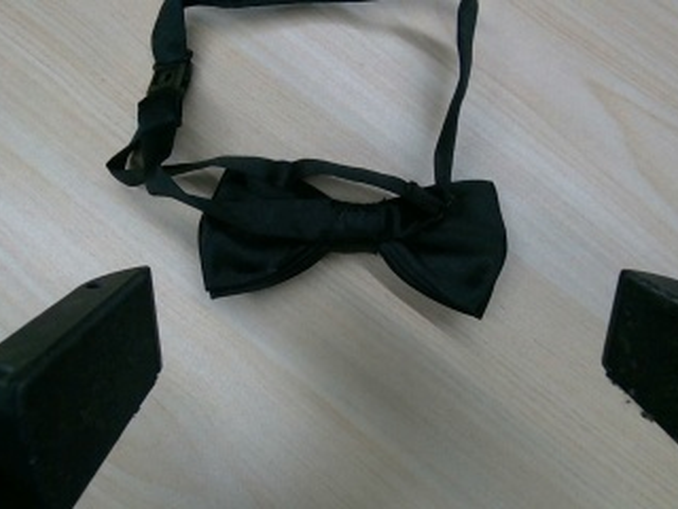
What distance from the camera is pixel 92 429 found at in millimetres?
69

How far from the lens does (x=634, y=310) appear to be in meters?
0.082

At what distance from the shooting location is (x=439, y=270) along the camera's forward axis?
146 mm

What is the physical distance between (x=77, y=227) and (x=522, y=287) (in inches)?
6.20

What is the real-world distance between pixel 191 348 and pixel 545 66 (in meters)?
0.162

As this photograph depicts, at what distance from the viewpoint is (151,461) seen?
15.3 centimetres

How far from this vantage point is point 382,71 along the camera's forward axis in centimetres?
16.7

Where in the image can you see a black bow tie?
(352, 238)

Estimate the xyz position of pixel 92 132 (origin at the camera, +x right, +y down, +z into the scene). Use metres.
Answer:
(-0.089, -0.044, 0.166)

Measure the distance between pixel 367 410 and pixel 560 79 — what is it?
0.137 meters

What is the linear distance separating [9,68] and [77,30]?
0.028m

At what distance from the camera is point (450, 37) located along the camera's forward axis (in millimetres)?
168

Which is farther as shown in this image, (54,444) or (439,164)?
(439,164)

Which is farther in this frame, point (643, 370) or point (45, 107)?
point (45, 107)

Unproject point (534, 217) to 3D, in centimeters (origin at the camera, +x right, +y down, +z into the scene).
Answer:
(6.9, -1.3, 16.2)

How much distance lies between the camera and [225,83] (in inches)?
6.59

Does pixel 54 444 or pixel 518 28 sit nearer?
pixel 54 444

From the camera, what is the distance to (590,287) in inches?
6.26
